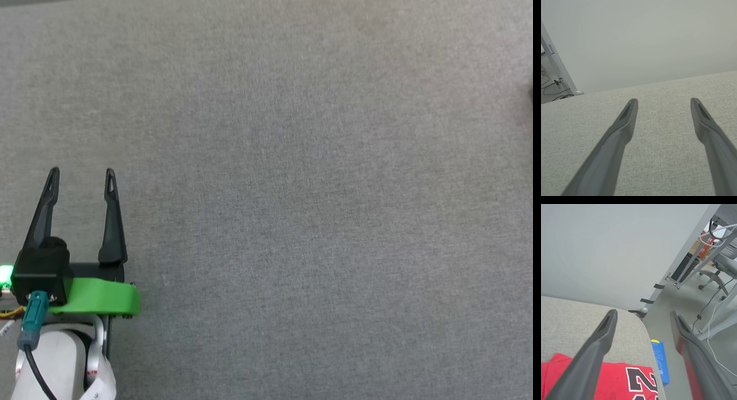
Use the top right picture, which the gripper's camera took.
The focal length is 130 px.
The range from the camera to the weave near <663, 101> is 26cm.
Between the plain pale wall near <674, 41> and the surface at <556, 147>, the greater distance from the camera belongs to the plain pale wall near <674, 41>.
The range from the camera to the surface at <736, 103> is 21cm.
